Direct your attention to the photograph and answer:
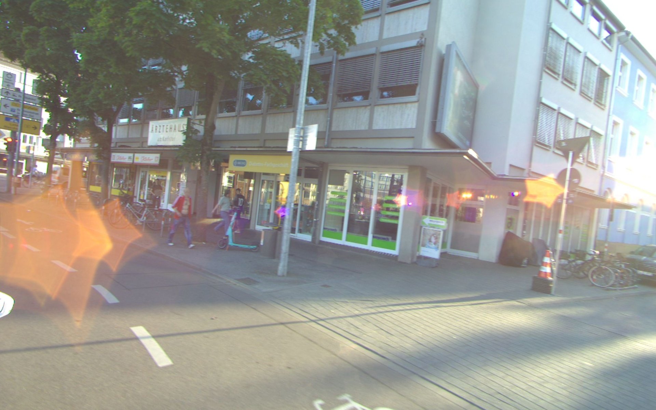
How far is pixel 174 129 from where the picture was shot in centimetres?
1586

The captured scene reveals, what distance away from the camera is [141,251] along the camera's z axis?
846 centimetres

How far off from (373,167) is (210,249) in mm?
5950

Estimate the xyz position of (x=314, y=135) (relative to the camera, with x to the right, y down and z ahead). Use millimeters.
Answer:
(-315, -1556, 6970)

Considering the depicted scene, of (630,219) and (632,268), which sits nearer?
(632,268)

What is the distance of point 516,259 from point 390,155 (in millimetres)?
7374

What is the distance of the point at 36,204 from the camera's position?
52.6 ft

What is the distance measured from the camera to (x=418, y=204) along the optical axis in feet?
35.3

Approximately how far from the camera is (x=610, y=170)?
19226 millimetres

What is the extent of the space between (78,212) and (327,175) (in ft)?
35.6

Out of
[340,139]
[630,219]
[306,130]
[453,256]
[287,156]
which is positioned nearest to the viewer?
[306,130]

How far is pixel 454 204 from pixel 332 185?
546 cm

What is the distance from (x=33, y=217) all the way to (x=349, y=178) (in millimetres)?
11432

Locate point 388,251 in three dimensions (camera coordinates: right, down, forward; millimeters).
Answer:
(1991, 1193, 11314)

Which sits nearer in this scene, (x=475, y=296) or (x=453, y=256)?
(x=475, y=296)

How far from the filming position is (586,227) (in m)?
17.9

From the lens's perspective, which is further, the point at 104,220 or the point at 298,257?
the point at 104,220

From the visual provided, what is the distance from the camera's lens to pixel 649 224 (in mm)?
24179

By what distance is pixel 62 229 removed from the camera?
10.4 m

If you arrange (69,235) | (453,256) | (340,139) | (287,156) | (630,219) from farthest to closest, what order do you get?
(630,219) > (453,256) > (340,139) > (287,156) > (69,235)

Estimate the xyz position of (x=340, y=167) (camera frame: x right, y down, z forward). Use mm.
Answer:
(415, -1654, 12502)

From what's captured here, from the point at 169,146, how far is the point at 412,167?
37.9 feet

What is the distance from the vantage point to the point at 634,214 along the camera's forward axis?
21.7 m
